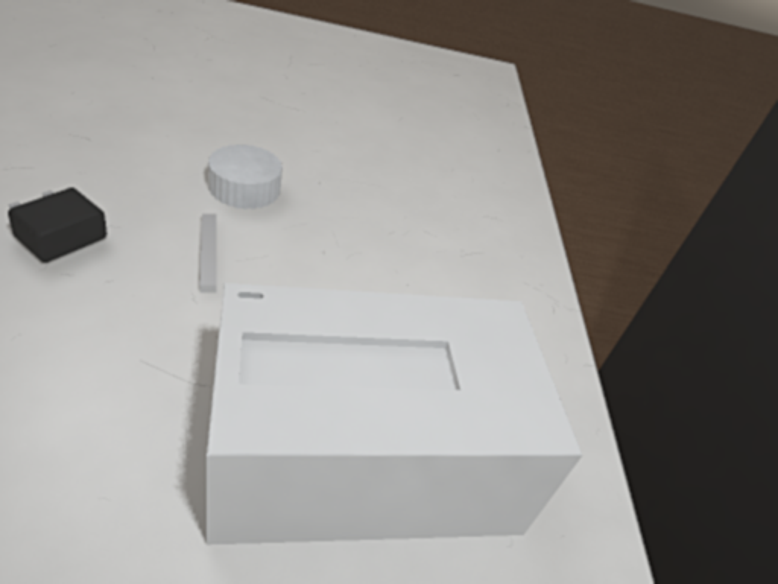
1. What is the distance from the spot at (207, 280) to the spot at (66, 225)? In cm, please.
About 9.1 centimetres
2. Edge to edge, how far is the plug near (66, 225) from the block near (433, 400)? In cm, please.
About 13.9 centimetres
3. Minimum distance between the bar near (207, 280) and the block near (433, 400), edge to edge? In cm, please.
About 7.1 centimetres
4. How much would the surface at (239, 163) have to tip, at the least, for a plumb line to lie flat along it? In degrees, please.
About 90°
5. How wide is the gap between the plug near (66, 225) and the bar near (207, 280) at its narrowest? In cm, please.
About 6.0 centimetres
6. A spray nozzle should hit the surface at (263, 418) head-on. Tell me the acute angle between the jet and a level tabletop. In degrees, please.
About 90°
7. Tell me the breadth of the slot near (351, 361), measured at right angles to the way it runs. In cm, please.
About 3.0 centimetres
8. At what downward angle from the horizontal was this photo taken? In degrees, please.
About 41°
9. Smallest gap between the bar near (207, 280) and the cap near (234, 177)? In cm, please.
About 2.1 centimetres
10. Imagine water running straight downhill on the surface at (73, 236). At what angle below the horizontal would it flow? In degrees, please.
About 90°
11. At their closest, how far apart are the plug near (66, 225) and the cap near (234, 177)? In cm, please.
About 8.5 centimetres
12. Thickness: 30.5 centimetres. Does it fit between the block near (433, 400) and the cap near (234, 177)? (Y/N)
N
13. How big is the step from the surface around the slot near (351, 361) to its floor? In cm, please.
About 0.5 centimetres
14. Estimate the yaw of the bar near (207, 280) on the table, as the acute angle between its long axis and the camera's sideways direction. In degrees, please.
About 78°
